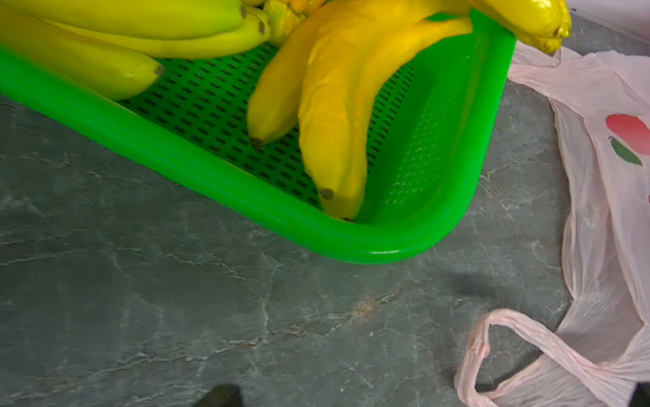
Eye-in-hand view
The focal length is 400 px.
Query: From the camera, how far is the spot at x=74, y=97?
Result: I'd say 187mm.
Query: What's the camera's distance to the spot at x=303, y=346?
Result: The depth is 261mm.
Query: How far are the spot at x=201, y=294 and the spot at x=640, y=42 from each other?
Result: About 603mm, straight-line.
Query: Which has the larger distance to the camera, the spot at x=640, y=42 or the spot at x=201, y=294?
Result: The spot at x=640, y=42 lies farther out.
Query: I'd like the distance from the camera to the spot at x=312, y=231.
Result: Maybe 186mm.
Query: Taking the spot at x=53, y=101 as the reference, how far behind it is the spot at x=283, y=341 in depth?
Result: The spot at x=283, y=341 sits 74mm further back.
